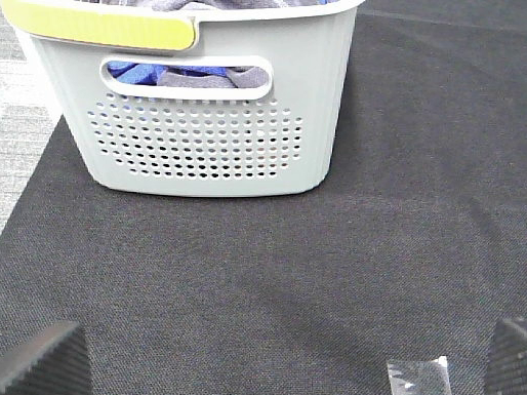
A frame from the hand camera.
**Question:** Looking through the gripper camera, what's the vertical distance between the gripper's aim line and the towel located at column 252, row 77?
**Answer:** Around 41 mm up, I think.

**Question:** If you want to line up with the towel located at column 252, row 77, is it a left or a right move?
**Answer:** The answer is left.

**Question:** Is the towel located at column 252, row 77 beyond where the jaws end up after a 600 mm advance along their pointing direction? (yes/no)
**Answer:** no

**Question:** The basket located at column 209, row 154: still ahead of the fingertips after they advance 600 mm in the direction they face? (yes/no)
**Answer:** no

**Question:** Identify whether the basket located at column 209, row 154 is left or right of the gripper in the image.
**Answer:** Pretty sure it's left.

